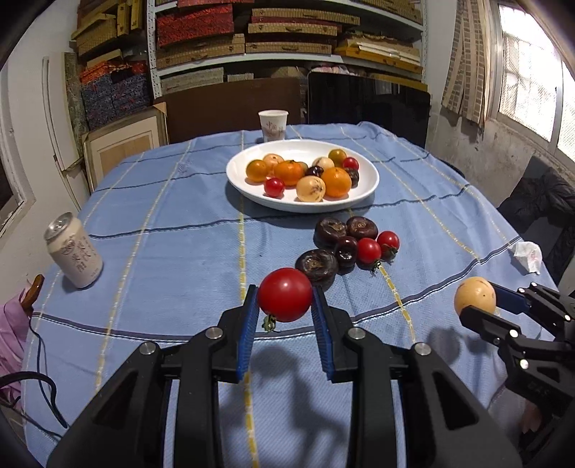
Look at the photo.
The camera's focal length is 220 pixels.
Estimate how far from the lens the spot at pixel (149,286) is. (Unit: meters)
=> 0.217
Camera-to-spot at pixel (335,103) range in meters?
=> 1.150
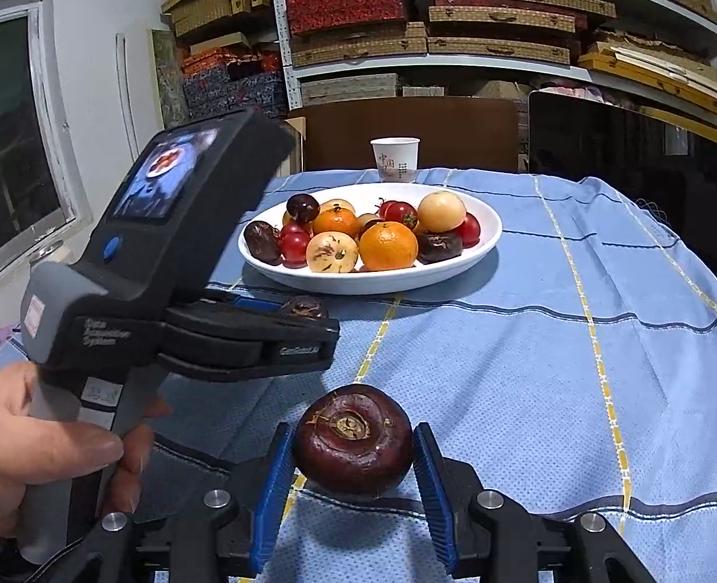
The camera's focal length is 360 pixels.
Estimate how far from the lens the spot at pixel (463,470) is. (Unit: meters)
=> 0.085
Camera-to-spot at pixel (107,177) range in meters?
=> 1.186
